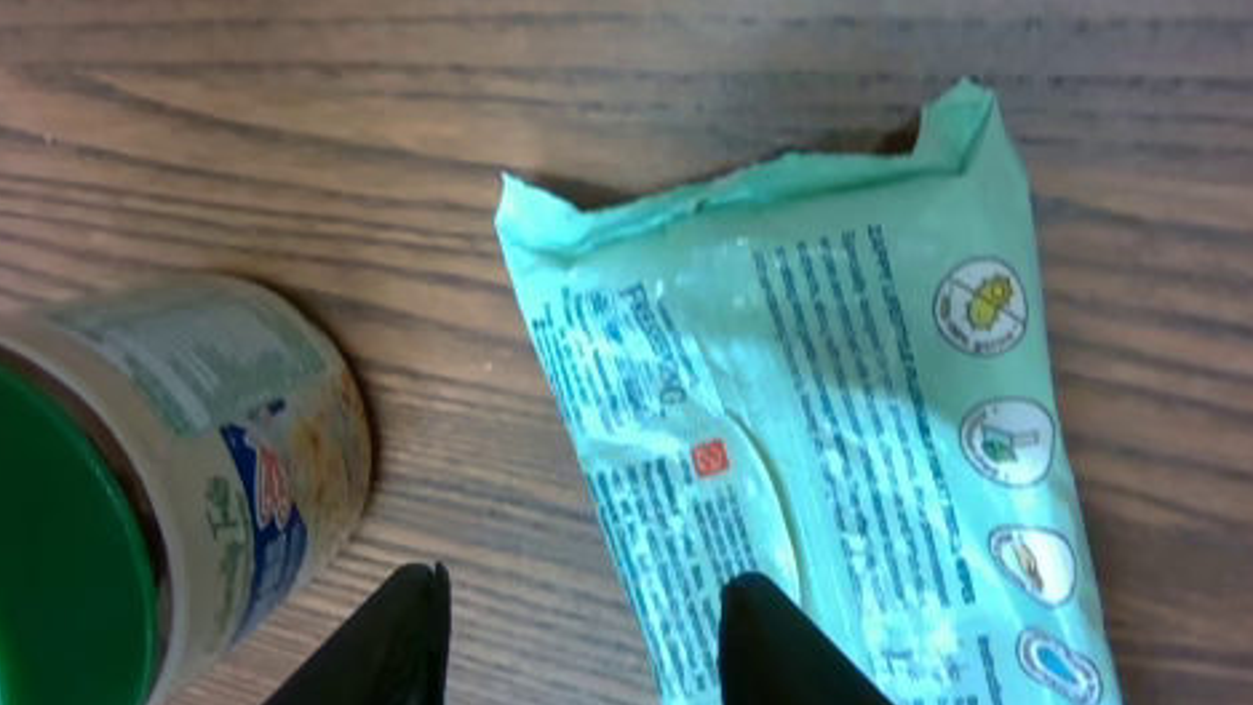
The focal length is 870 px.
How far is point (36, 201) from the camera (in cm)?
18.5
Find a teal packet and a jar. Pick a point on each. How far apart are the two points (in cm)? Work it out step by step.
Teal packet: pixel (786, 313), depth: about 12.2 cm
Jar: pixel (54, 484), depth: about 10.5 cm
Difference across the image: about 9.5 cm
Depth difference = 12.2 - 10.5 = 1.7 cm
Total distance = sqrt(difference across the image^2 + depth difference^2) = sqrt(9.5^2 + 1.7^2) = 9.7 cm
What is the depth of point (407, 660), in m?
0.077
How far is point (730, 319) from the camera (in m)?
0.125
